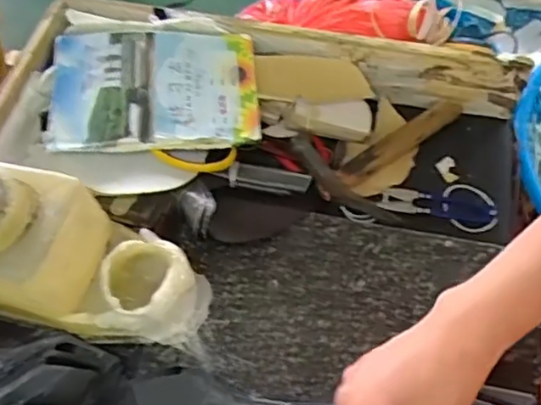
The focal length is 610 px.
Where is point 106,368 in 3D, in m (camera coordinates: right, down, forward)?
(-0.146, 0.147, 0.548)

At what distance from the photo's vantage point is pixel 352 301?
57.1 centimetres

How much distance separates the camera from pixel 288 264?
591mm

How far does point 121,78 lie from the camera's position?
621mm

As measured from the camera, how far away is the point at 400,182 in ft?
2.121

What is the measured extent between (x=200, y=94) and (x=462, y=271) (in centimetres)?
31.2

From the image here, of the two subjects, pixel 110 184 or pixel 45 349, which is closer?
pixel 45 349

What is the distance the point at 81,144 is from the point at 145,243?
0.402 ft

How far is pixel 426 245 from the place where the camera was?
598 mm

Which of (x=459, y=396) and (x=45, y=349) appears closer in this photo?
(x=459, y=396)

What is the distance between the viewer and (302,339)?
1.812ft

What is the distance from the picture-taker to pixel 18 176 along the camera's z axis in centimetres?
52.3

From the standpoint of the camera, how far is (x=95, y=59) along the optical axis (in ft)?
2.064

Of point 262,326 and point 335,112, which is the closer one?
point 262,326

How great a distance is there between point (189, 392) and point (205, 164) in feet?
0.702

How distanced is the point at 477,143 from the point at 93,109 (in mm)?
410

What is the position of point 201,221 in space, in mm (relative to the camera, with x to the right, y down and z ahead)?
(-64, 17, 568)

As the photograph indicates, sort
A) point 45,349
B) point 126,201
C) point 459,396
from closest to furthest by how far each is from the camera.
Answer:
point 459,396
point 45,349
point 126,201

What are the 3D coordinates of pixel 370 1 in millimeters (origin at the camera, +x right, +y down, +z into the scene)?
(150, -301, 912)

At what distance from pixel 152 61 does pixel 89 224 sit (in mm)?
193

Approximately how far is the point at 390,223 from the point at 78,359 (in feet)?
1.041

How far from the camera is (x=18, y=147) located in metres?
0.596

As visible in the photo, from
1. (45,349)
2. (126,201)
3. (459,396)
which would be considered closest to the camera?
(459,396)
